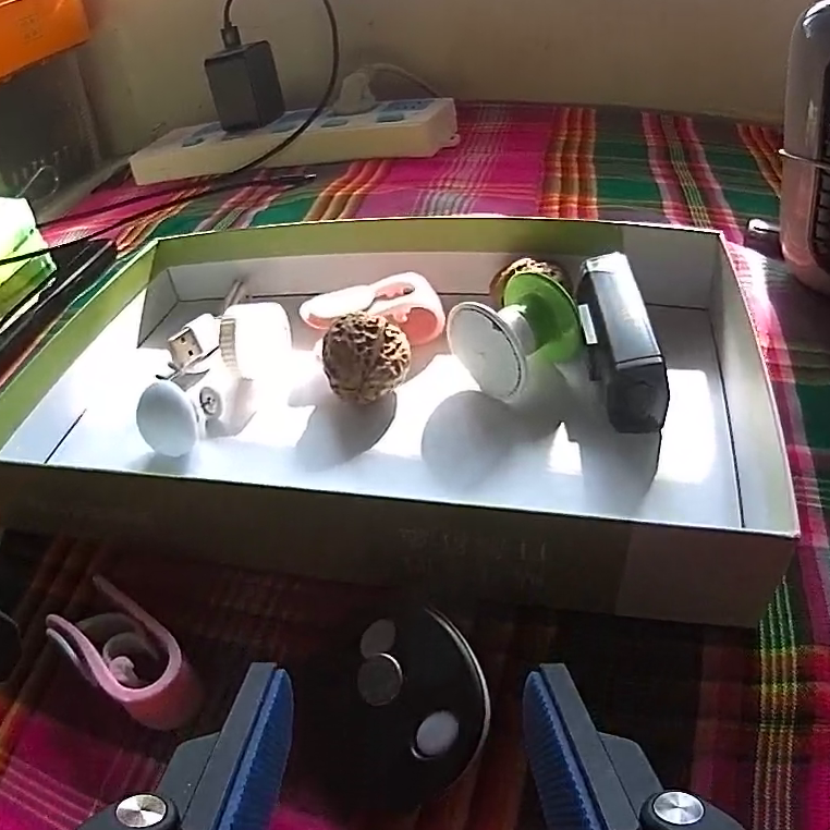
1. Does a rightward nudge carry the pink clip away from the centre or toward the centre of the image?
Toward the centre.
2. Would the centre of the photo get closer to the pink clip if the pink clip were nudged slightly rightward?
Yes.
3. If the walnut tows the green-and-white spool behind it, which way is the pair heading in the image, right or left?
Left.
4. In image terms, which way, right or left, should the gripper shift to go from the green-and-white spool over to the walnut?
Left.
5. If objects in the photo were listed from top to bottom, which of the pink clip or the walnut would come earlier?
The walnut.
